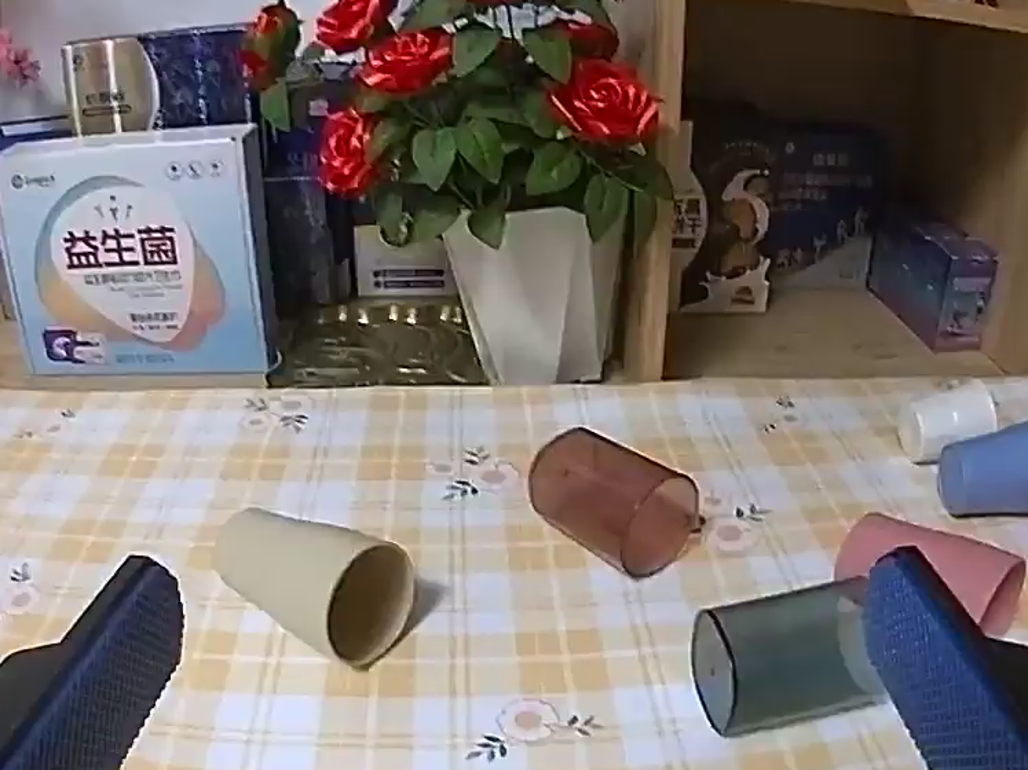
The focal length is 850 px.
| the pink cup at pixel column 986, row 576 camera distance | 39.3 cm |
| the brown translucent cup at pixel column 595, row 490 breadth | 6.8 cm |
| length (the brown translucent cup at pixel column 595, row 490) | 11.2 cm |
| the blue cup at pixel column 1008, row 470 distance from viewpoint | 52.6 cm |
